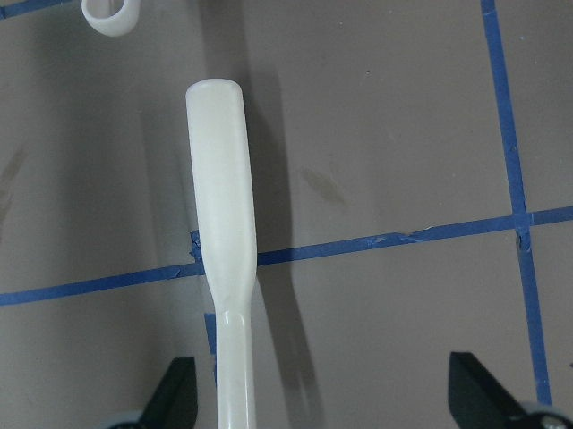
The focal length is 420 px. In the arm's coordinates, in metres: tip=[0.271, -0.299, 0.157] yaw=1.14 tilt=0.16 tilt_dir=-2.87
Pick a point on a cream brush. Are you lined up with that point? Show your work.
Cream brush: pixel (218, 206)
Spot straight below the gripper: (328, 295)
Error right in the image ≈ -0.068 m
Error up in the image ≈ 0.068 m
Image right, in the arm's axes = (cos(yaw), sin(yaw)) = (cos(1.14), sin(1.14)) = (0.418, 0.909)
Image up, in the arm's axes = (-sin(yaw), cos(yaw)) = (-0.909, 0.418)
Move = error right × image right + error up × image up = -0.068 × (0.418, 0.909) + 0.068 × (-0.909, 0.418) = (-0.090, -0.033) m
Target = tip + move = (0.271, -0.299) + (-0.090, -0.033) = (0.181, -0.332) m
Distance to move = √((-0.090)² + (-0.033)²) = 0.096 m
Lined up (within 0.02 m)? 0.096 ≥ 0.02, so no
